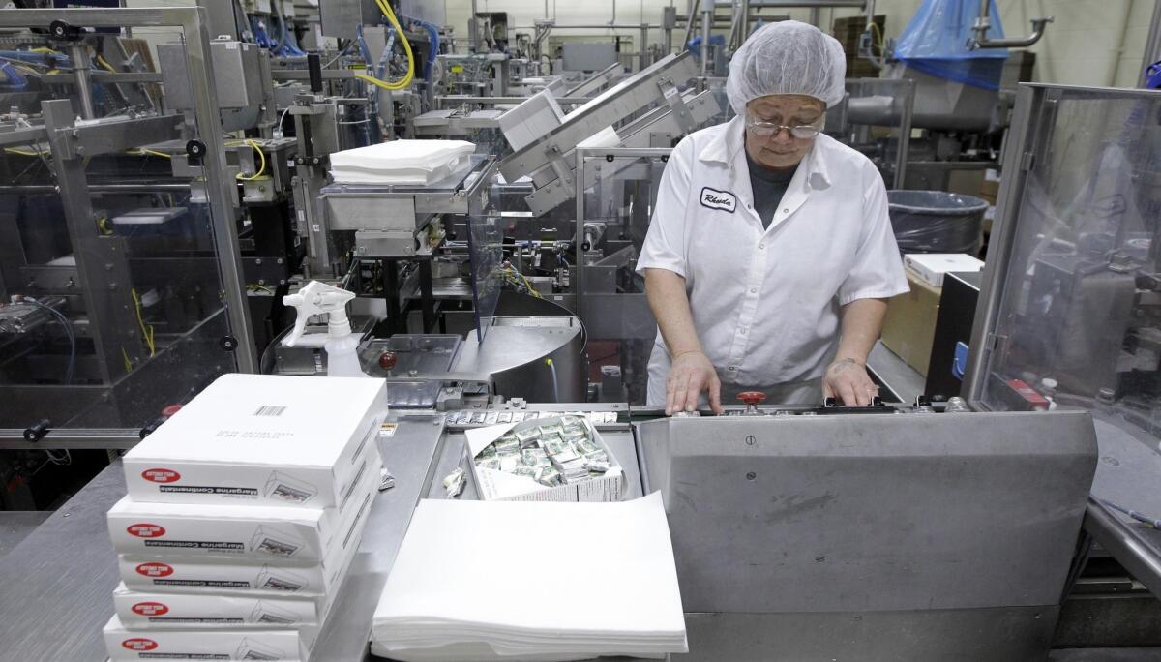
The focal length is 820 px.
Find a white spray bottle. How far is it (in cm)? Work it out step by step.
Pixel: (335, 326)
Edges: (307, 284), (354, 376)
Size in pixels = sqrt((354 - 307)^2 + (376 - 284)^2) = 103 px
Real size ≈ 16.8 cm
Distance = focal length * real size / size in pixels = 820 * 16.8 / 103 = 133.7 cm
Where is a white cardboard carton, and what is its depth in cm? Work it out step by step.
Pixel: (236, 528)
Edges: (110, 533), (364, 517)
Size in pixels = sqrt((364 - 110)^2 + (533 - 517)^2) = 255 px
Real size ≈ 27.8 cm
Distance = focal length * real size / size in pixels = 820 * 27.8 / 255 = 89.4 cm
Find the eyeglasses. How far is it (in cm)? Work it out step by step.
Pixel: (777, 128)
Edges: (745, 127), (820, 130)
Size in pixels = sqrt((820 - 745)^2 + (130 - 127)^2) = 75 px
Real size ≈ 15.0 cm
Distance = focal length * real size / size in pixels = 820 * 15.0 / 75 = 164.0 cm
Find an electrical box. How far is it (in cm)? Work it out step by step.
Pixel: (225, 75)
Edges: (162, 75), (260, 75)
Size in pixels = 260 - 162 = 98 px
Real size ≈ 23.0 cm
Distance = focal length * real size / size in pixels = 820 * 23.0 / 98 = 192.4 cm
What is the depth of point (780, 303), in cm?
178.7
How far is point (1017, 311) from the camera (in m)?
1.517
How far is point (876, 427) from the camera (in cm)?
105.4
